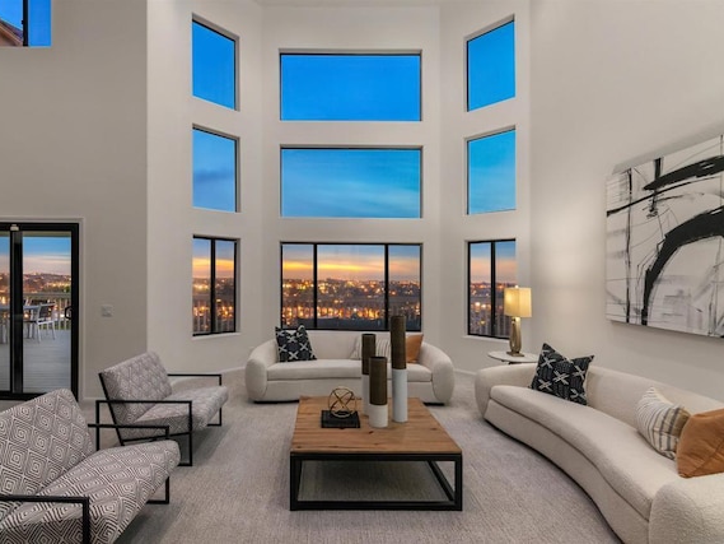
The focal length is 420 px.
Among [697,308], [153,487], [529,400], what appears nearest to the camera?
[153,487]

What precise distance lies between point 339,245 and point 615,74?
4.39m

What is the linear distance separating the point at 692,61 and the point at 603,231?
5.58 feet

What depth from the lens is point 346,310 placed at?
737 cm

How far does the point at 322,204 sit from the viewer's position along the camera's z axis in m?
7.36

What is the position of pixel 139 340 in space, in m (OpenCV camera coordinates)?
(-2.84, 0.87, 5.24)

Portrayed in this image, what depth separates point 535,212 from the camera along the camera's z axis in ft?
19.7

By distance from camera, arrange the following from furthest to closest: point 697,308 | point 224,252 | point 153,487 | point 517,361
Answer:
point 224,252
point 517,361
point 697,308
point 153,487

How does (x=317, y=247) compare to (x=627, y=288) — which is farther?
(x=317, y=247)

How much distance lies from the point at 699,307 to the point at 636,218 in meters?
1.07

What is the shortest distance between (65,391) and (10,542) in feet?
3.28

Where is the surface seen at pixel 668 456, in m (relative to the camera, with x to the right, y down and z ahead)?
(1.92, 1.15, 2.69)

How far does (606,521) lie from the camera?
268 centimetres

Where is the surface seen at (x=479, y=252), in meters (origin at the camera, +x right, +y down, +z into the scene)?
(1.87, -0.31, 6.78)

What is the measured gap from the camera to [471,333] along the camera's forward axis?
22.3 feet

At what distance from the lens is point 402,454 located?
2.83 m

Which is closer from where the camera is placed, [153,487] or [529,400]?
[153,487]

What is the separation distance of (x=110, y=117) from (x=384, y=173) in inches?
165

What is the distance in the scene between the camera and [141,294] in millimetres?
5234

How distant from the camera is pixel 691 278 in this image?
10.9 ft

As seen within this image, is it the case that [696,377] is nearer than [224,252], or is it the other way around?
[696,377]

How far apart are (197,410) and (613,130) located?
4867mm

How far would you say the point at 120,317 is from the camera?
5.21m
